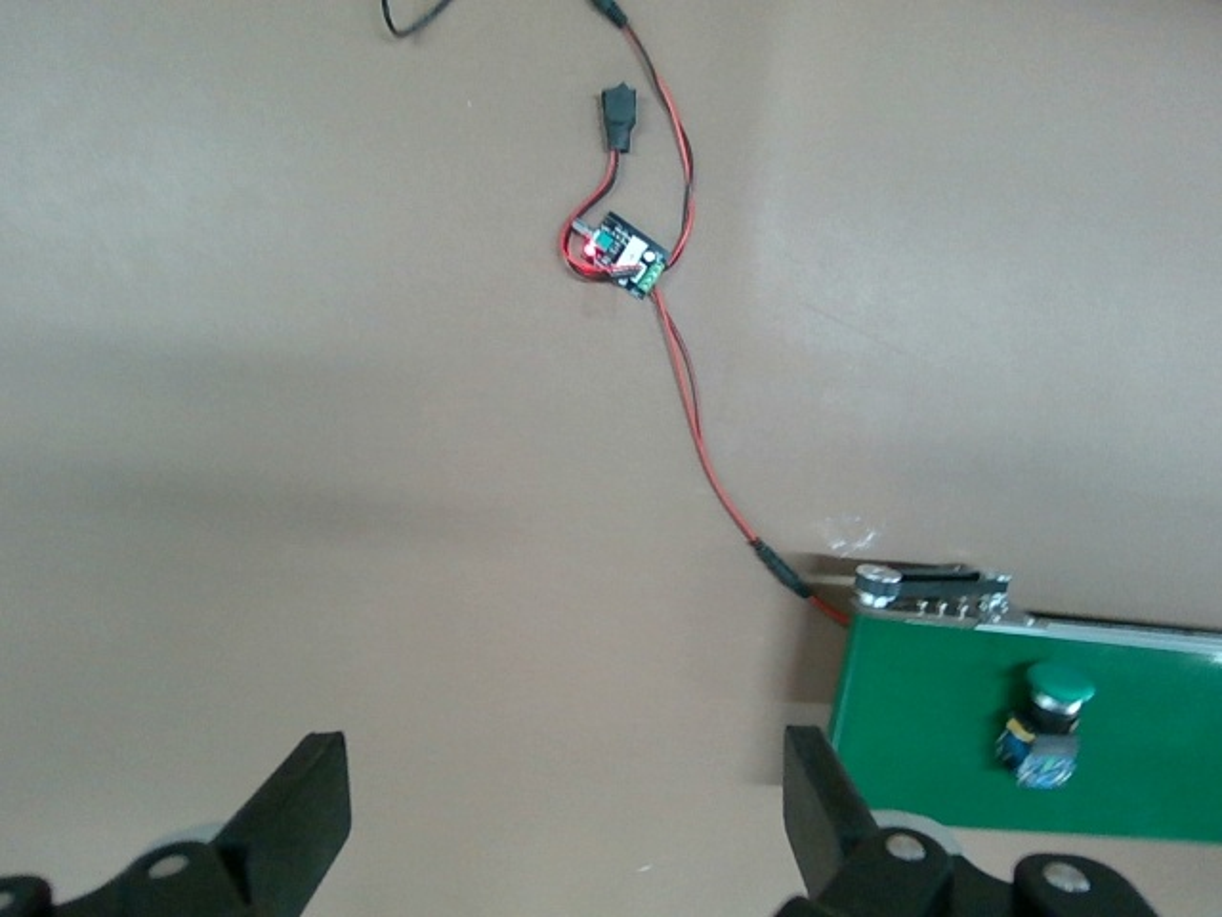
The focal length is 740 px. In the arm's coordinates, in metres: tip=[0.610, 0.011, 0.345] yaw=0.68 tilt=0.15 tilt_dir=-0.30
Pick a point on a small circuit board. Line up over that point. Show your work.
Small circuit board: pixel (621, 249)
Going straight down, the gripper lands at: (559, 451)
Gap right in the picture ≈ 0.044 m
Gap up in the picture ≈ 0.131 m
Picture right, in the arm's axes = (cos(yaw), sin(yaw)) = (cos(0.68), sin(0.68)) = (0.778, 0.629)
Picture up, in the arm's axes = (-sin(yaw), cos(yaw)) = (-0.629, 0.778)
Move = gap right × picture right + gap up × picture up = 0.044 × (0.778, 0.629) + 0.131 × (-0.629, 0.778) = (-0.048, 0.130) m
Target = tip + move = (0.610, 0.011) + (-0.048, 0.130) = (0.562, 0.141) m
Distance to move = √((-0.048)² + 0.130²) = 0.139 m
Lined up before moving (within 0.02 m)? 0.139 ≥ 0.02, so no
